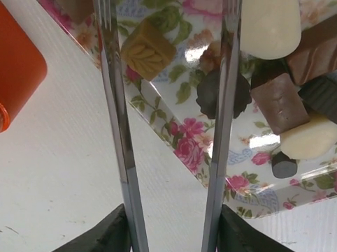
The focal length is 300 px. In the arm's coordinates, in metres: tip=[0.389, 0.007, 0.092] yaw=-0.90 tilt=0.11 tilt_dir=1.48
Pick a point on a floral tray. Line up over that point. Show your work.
Floral tray: pixel (180, 132)
Spot straight below the gripper: (183, 121)
Offset right in the picture ≈ -0.001 m
Offset up in the picture ≈ -0.007 m
Picture right, in the arm's axes = (cos(yaw), sin(yaw)) = (cos(-0.90), sin(-0.90)) = (0.622, -0.783)
Picture up, in the arm's axes = (-sin(yaw), cos(yaw)) = (0.783, 0.622)
Move = offset right · picture right + offset up · picture up = -0.001 · (0.622, -0.783) + (-0.007) · (0.783, 0.622) = (-0.006, -0.004) m
New position = tip + move = (0.389, 0.007) + (-0.006, -0.004) = (0.383, 0.003) m
Length of the move = √((-0.006)² + (-0.004)²) = 0.007 m
Lined up already (within 0.02 m)? 0.007 < 0.02, so yes
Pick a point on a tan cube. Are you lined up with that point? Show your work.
Tan cube: pixel (147, 48)
Spot straight below the gripper: (183, 121)
Offset right in the picture ≈ -0.016 m
Offset up in the picture ≈ 0.055 m
Picture right, in the arm's axes = (cos(yaw), sin(yaw)) = (cos(-0.90), sin(-0.90)) = (0.622, -0.783)
Picture up, in the arm's axes = (-sin(yaw), cos(yaw)) = (0.783, 0.622)
Move = offset right · picture right + offset up · picture up = -0.016 · (0.622, -0.783) + 0.055 · (0.783, 0.622) = (0.033, 0.047) m
New position = tip + move = (0.389, 0.007) + (0.033, 0.047) = (0.422, 0.054) m
Length of the move = √(0.033² + 0.047²) = 0.057 m
Lined up (within 0.02 m)? 0.057 ≥ 0.02, so no
